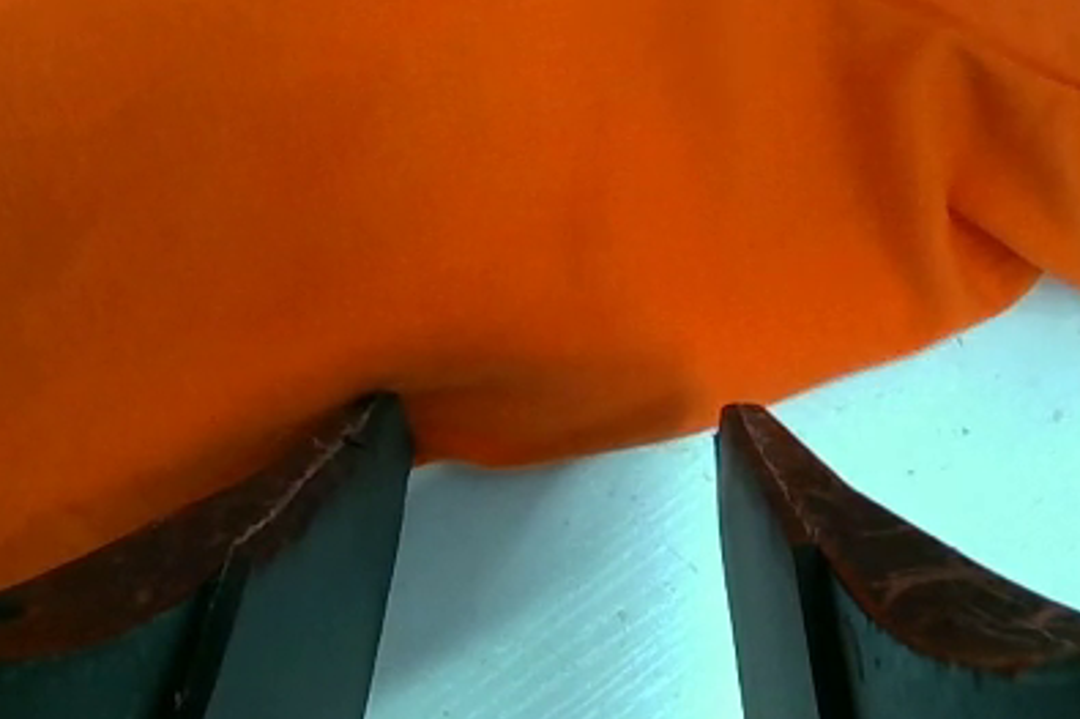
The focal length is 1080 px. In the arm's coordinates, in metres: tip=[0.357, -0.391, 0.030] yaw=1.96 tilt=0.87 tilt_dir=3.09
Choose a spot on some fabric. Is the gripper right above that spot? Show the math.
Fabric: pixel (572, 47)
Where the gripper would land: (534, 416)
Offset right in the image ≈ 0.005 m
Offset up in the image ≈ 0.052 m
Image right, in the arm's axes = (cos(yaw), sin(yaw)) = (cos(1.96), sin(1.96)) = (-0.379, 0.925)
Image up, in the arm's axes = (-sin(yaw), cos(yaw)) = (-0.925, -0.379)
Move = offset right × image right + offset up × image up = 0.005 × (-0.379, 0.925) + 0.052 × (-0.925, -0.379) = (-0.050, -0.015) m
New position = tip + move = (0.357, -0.391) + (-0.050, -0.015) = (0.307, -0.406) m
Length of the move = √((-0.050)² + (-0.015)²) = 0.052 m
Lined up (within 0.02 m)? 0.052 ≥ 0.02, so no
